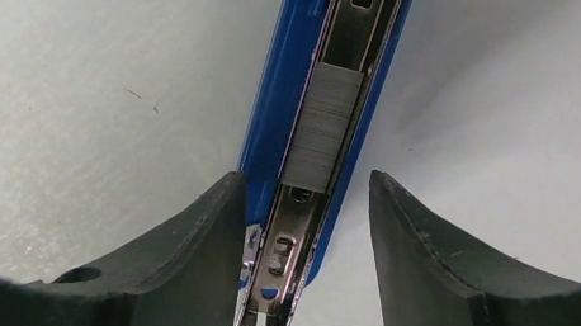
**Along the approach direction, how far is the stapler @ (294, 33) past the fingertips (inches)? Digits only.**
0.6

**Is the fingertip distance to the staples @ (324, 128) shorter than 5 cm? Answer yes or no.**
Yes

